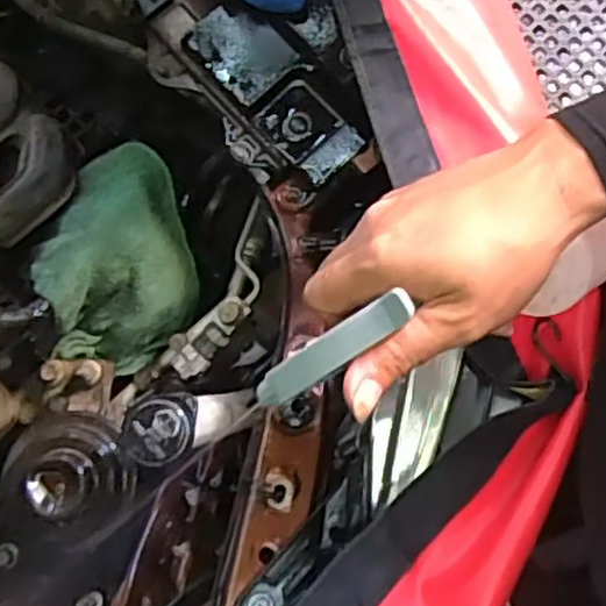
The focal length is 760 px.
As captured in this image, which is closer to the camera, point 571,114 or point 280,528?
point 571,114

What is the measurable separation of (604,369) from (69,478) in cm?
40.2

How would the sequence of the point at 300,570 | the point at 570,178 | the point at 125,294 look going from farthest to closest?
1. the point at 125,294
2. the point at 300,570
3. the point at 570,178

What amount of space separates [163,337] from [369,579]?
37.9cm

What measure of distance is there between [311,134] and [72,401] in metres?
0.314

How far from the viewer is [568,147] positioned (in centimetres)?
33.6

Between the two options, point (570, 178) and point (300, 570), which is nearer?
point (570, 178)

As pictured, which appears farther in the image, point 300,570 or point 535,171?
point 300,570

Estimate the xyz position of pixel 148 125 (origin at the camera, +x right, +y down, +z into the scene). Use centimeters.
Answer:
(-22.4, -26.3, 111.0)

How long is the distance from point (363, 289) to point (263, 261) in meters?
0.428

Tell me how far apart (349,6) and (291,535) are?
390 millimetres

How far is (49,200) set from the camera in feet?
2.197

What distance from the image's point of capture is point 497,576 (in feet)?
1.572

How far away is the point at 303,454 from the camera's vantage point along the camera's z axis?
1.778ft

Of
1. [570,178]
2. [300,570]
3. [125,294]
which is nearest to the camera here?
[570,178]

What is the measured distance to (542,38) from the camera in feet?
4.356

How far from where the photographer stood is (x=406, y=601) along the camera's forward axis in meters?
0.496

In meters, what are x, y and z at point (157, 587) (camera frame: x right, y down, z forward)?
(-0.111, 0.218, 0.649)

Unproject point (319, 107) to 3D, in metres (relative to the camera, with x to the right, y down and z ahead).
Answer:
(0.014, -0.171, 0.646)

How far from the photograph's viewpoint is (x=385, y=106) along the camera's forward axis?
1.841 ft

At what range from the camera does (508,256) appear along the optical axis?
331 mm

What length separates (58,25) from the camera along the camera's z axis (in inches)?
27.16

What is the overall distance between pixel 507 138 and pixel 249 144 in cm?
23.4
